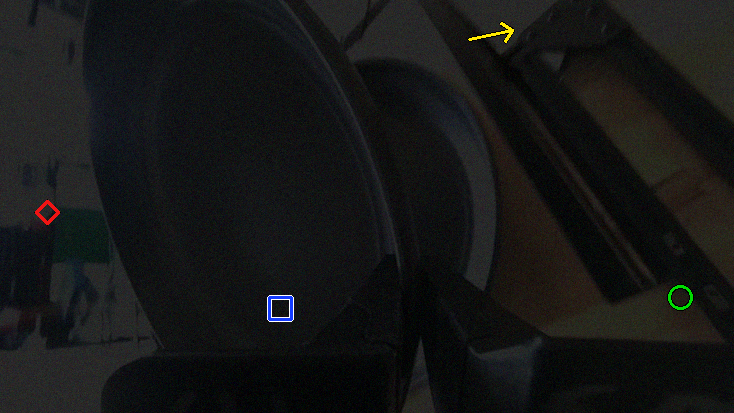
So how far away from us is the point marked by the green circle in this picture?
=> ~246mm
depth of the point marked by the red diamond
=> ~2105mm
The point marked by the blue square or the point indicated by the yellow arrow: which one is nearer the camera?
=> the point marked by the blue square
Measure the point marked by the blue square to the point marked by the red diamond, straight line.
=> ~2671mm
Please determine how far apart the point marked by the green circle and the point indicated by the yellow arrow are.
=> ~259mm
